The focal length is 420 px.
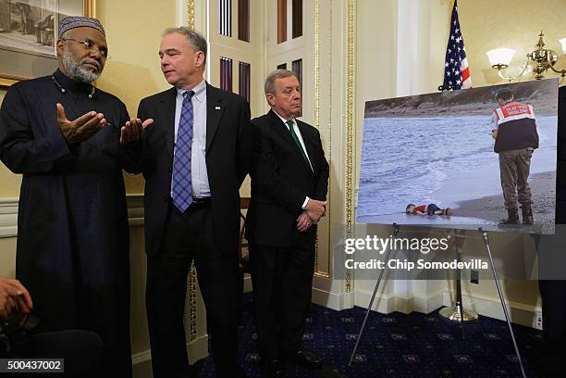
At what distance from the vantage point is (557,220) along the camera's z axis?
2.10m

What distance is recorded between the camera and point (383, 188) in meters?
2.50

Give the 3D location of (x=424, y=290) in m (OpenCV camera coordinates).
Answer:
(1.13, 0.81, 3.32)

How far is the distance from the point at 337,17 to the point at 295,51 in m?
0.54

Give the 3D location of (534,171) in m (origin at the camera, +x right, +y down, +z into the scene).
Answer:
(1.21, -0.08, 2.00)

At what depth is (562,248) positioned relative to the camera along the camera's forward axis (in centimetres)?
214

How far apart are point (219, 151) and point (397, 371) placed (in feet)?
5.12

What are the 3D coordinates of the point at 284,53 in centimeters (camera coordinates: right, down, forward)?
(1, -128, 392)

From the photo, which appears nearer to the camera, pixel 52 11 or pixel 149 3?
pixel 52 11

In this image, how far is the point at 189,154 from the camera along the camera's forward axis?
6.13ft

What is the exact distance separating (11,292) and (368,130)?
6.92 ft

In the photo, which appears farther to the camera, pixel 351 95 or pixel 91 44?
pixel 351 95

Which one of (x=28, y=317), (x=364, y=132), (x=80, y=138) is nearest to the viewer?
(x=28, y=317)

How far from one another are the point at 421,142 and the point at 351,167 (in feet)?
3.49

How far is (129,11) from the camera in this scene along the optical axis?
83.1 inches

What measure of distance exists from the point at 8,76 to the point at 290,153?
1.39 metres

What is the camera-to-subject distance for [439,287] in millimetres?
3502

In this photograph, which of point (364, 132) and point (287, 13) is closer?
point (364, 132)

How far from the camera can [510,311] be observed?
10.3 ft

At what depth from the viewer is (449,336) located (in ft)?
9.26

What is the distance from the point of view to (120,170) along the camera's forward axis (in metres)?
1.81

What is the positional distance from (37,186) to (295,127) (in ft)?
4.70

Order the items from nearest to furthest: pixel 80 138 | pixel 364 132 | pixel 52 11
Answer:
pixel 80 138, pixel 52 11, pixel 364 132
